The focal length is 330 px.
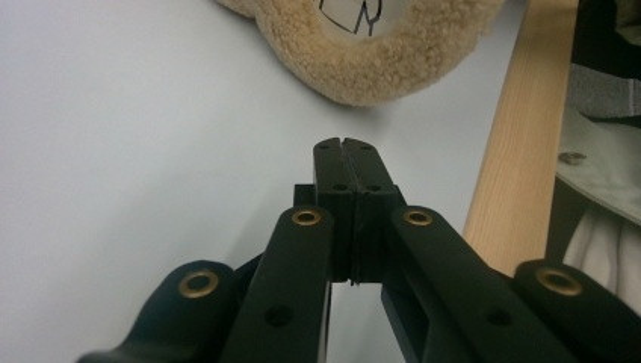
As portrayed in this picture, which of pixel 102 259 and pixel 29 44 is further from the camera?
pixel 29 44

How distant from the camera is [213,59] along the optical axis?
18.8 centimetres

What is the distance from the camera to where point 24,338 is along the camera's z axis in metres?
0.110

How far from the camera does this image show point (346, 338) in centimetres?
12.4

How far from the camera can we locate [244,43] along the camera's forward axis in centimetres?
19.9

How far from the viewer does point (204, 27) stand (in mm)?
201

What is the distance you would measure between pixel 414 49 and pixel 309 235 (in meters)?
0.109

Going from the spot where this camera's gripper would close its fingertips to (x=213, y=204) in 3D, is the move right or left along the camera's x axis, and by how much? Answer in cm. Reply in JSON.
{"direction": "left", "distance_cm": 5.1}

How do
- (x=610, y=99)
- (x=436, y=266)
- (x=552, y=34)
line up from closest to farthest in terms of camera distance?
1. (x=436, y=266)
2. (x=552, y=34)
3. (x=610, y=99)

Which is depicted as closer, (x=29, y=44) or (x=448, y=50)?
(x=448, y=50)

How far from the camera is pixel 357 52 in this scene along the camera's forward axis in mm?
162

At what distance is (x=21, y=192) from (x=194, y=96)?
0.085m

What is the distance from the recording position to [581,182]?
231mm

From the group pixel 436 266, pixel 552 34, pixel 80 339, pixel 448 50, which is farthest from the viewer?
pixel 552 34

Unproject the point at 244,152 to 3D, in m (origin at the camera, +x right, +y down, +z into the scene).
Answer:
(-0.037, -0.014, 0.159)

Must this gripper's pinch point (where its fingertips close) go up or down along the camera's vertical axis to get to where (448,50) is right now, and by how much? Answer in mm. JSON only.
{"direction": "up", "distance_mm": 51}

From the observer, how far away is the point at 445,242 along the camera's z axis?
6.9 centimetres

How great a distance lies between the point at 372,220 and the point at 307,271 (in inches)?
1.20

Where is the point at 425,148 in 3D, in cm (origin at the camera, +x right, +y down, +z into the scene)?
(5.6, -1.8, 17.6)

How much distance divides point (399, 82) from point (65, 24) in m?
0.190

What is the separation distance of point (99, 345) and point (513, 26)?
0.316 metres

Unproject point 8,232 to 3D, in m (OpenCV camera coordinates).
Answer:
(-0.121, 0.020, 0.126)

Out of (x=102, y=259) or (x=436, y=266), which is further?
(x=102, y=259)

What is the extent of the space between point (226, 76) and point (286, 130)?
50 millimetres

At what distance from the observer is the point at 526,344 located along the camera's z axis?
0.152 ft

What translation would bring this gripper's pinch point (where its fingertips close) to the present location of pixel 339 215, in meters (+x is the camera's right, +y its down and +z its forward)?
(0.000, 0.014, -0.020)

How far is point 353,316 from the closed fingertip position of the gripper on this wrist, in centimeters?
6.2
